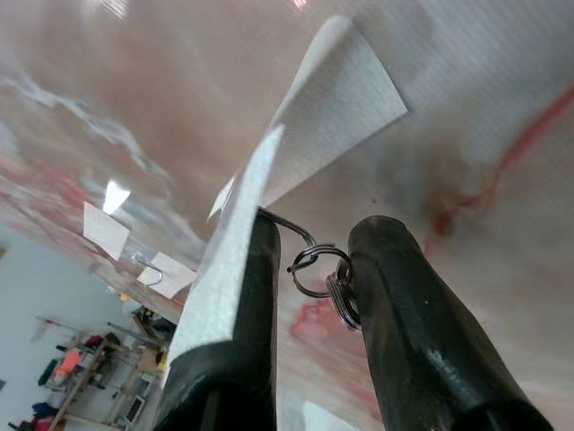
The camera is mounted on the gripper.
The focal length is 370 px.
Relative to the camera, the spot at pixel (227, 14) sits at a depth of 8.5 centimeters.
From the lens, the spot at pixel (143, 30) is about 10.0 centimeters away.
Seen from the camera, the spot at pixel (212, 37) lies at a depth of 9.2 centimeters.
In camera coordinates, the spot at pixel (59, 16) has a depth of 10.9 centimeters.
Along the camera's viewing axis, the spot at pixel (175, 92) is 11.5 centimeters out.
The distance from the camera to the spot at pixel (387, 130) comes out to 9.3 centimeters.
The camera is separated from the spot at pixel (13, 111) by 17.4 centimeters.
